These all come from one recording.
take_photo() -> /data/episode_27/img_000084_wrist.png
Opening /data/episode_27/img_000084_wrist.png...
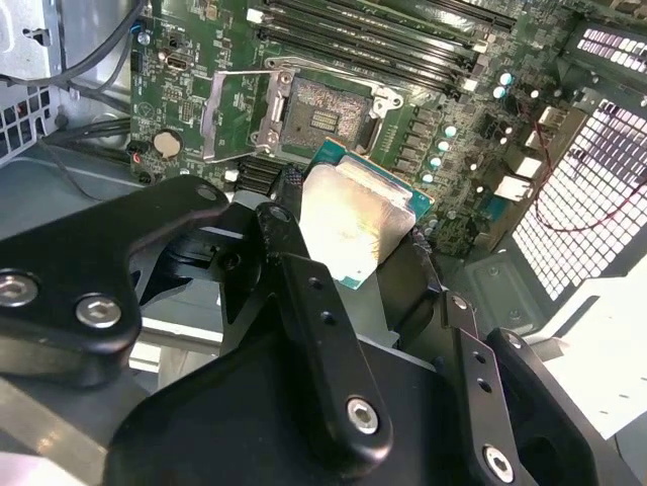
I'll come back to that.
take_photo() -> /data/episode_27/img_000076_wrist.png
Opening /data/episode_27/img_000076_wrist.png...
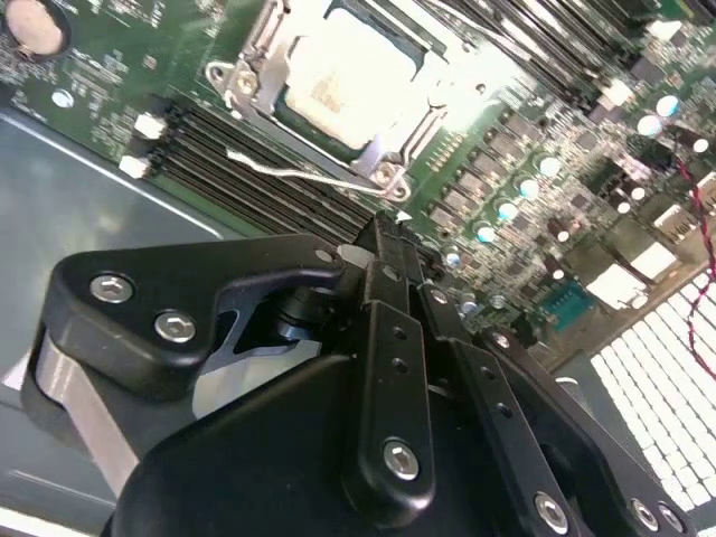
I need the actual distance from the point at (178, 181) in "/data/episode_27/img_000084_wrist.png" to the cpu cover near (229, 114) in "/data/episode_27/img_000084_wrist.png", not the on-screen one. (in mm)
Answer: 219 mm
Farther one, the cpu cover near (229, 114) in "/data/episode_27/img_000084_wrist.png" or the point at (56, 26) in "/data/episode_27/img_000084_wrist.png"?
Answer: The cpu cover near (229, 114) in "/data/episode_27/img_000084_wrist.png"
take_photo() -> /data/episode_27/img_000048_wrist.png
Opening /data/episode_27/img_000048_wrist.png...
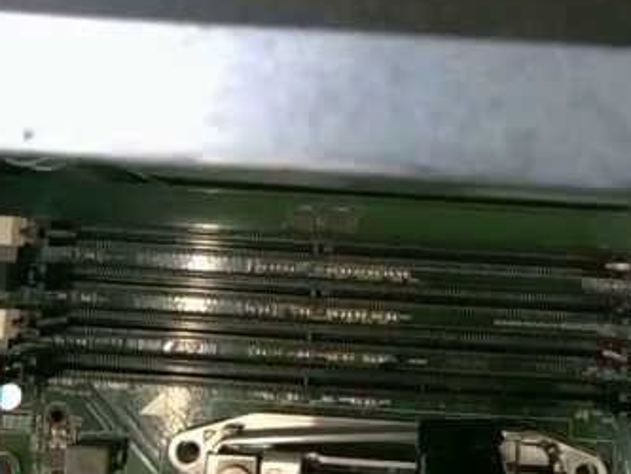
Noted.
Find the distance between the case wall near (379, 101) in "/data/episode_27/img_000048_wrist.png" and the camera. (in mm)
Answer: 34 mm
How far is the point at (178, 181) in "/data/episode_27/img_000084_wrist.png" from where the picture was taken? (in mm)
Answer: 101 mm
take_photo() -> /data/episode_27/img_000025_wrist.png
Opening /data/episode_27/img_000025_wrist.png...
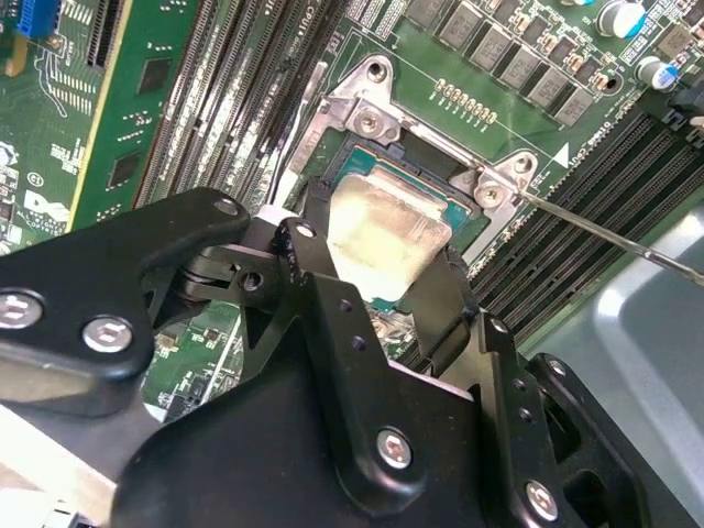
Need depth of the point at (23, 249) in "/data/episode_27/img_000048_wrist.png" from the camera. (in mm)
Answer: 178 mm
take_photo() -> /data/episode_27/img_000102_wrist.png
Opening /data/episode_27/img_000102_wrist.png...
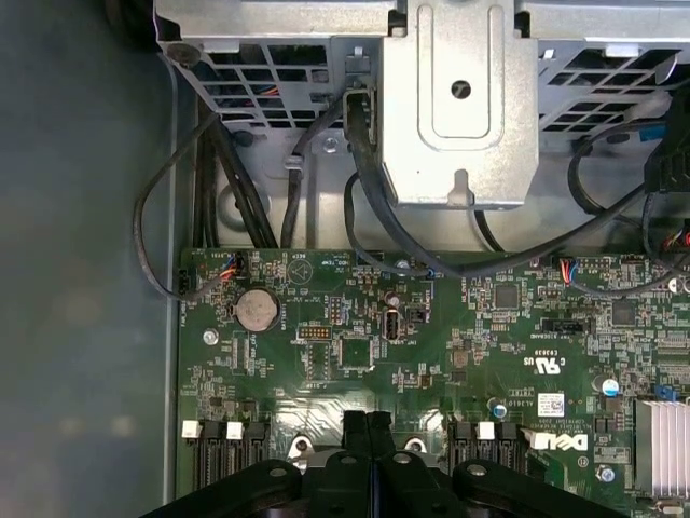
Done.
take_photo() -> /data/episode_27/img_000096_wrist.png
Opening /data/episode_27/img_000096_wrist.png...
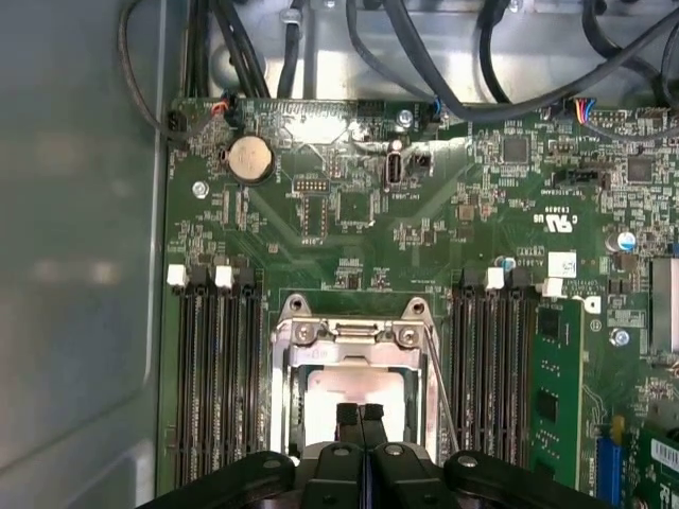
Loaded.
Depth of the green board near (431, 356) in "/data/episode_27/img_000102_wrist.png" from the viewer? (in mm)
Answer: 210 mm
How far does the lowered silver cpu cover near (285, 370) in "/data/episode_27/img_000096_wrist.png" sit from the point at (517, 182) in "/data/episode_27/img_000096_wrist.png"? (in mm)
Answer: 137 mm
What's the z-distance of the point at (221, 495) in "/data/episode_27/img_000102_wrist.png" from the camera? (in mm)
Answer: 94 mm
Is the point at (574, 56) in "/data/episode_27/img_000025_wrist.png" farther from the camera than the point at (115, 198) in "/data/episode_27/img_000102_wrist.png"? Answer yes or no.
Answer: No
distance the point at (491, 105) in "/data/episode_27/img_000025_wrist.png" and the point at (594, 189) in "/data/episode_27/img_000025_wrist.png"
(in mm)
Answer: 48 mm
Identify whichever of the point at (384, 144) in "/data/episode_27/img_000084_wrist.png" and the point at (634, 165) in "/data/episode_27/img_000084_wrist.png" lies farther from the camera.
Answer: The point at (384, 144) in "/data/episode_27/img_000084_wrist.png"
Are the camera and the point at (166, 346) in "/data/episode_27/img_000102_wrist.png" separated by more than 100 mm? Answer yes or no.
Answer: Yes
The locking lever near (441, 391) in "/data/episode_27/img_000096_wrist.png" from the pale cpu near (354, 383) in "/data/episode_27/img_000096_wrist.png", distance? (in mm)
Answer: 40 mm
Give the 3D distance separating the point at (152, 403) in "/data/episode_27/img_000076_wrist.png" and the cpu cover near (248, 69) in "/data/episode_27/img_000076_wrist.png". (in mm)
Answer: 148 mm
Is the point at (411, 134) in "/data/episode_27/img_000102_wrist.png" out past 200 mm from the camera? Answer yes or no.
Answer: No
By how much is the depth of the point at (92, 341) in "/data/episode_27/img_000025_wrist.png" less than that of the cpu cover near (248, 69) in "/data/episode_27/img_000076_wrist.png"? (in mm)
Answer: 118 mm
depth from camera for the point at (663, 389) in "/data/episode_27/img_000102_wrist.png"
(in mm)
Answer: 202 mm
